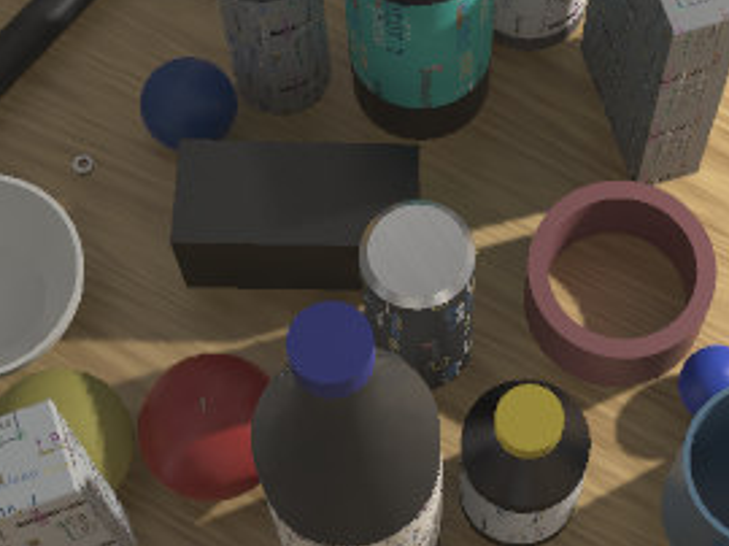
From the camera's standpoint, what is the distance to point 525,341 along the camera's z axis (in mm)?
942

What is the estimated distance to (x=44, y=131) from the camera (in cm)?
99.6

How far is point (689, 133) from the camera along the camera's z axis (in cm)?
91.6

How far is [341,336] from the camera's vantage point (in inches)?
24.77

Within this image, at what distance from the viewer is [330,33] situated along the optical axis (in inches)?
39.79

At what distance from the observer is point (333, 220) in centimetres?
90.1

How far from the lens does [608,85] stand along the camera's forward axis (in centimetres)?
95.7

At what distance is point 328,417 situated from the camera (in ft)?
2.171
